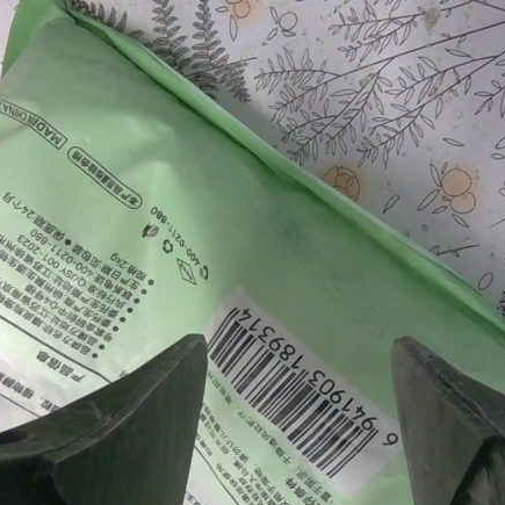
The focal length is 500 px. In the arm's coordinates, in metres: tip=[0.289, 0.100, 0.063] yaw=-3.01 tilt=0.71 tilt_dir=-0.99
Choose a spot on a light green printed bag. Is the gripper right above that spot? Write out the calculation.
Light green printed bag: at (106, 226)
Where the gripper would land: (315, 329)
Offset right in the picture ≈ -0.064 m
Offset up in the picture ≈ 0.033 m
Picture right, in the arm's axes = (cos(yaw), sin(yaw)) = (cos(-3.01), sin(-3.01)) = (-0.991, -0.131)
Picture up, in the arm's axes = (-sin(yaw), cos(yaw)) = (0.131, -0.991)
Move = offset right * picture right + offset up * picture up = -0.064 * (-0.991, -0.131) + 0.033 * (0.131, -0.991) = (0.068, -0.024) m
Target = tip + move = (0.289, 0.100) + (0.068, -0.024) = (0.357, 0.076) m
Length of the move = sqrt(0.068^2 + (-0.024)^2) = 0.072 m
Lined up (within 0.02 m)? 0.072 >= 0.02, so no
